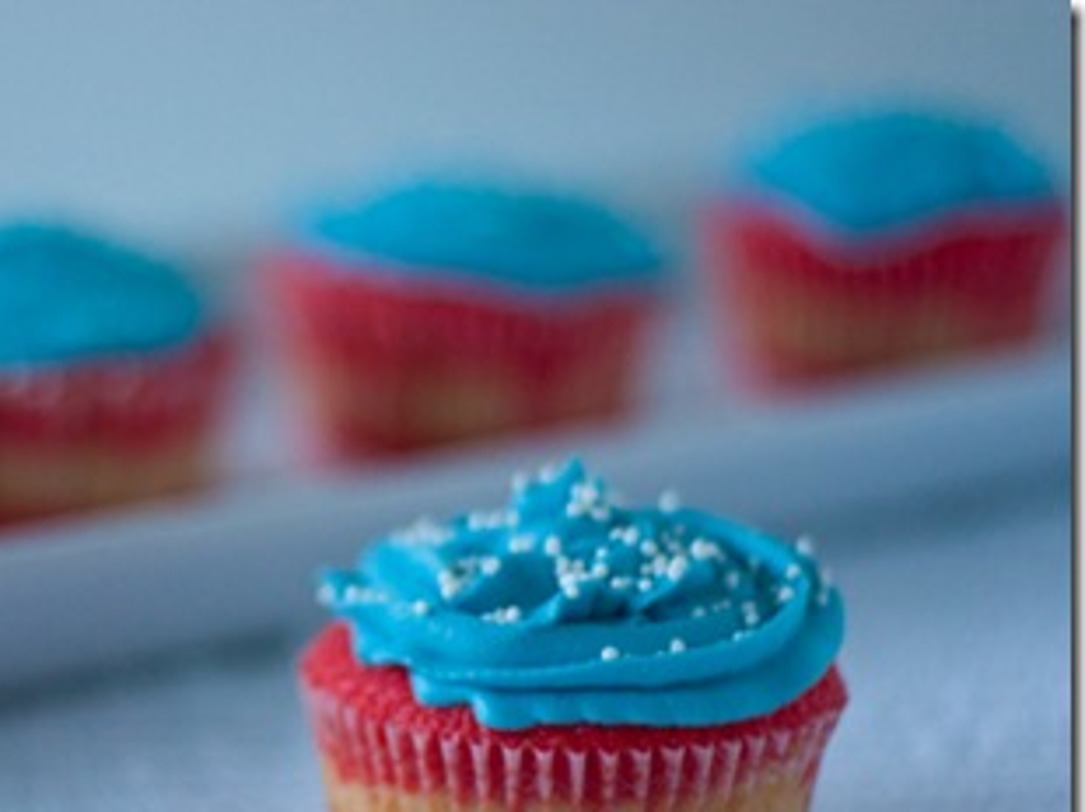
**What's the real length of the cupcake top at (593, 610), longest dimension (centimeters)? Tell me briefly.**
My estimate is 4.8 centimetres.

